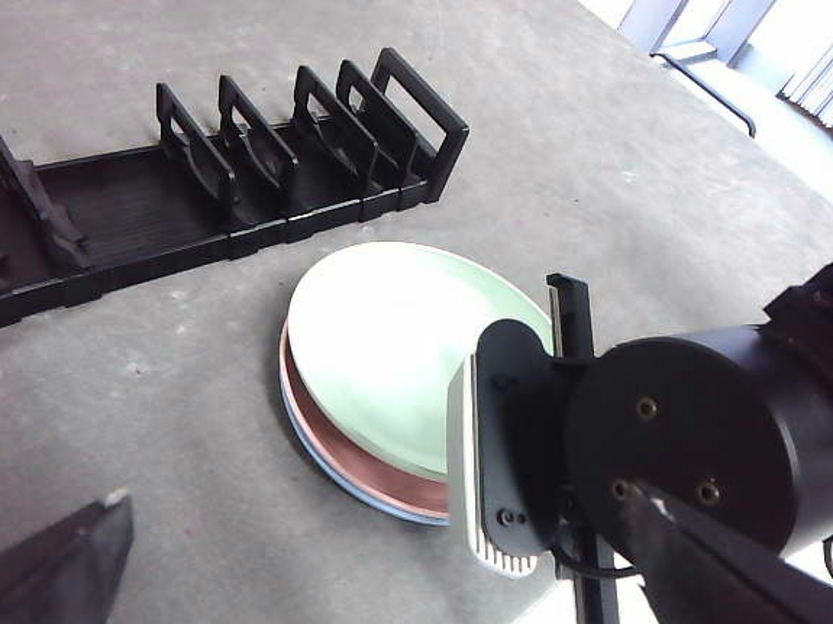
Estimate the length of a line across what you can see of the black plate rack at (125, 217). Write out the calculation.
Actual span ≈ 13.3 cm
Edge pixels: (159, 83), (212, 262)
Span in the image = √((212 - 159)² + (262 - 83)²) = 187 px
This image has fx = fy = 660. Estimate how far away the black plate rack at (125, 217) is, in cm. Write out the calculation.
Depth = focal length × actual span / span in the image = 660 × 13.3 / 187 = 46.9 cm
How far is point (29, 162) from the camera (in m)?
0.46
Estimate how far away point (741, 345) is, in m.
0.16
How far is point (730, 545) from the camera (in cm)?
9.5
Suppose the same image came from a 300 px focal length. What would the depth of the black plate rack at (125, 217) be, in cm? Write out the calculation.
Depth = focal length × actual span / span in the image = 300 × 13.3 / 187 = 21.3 cm
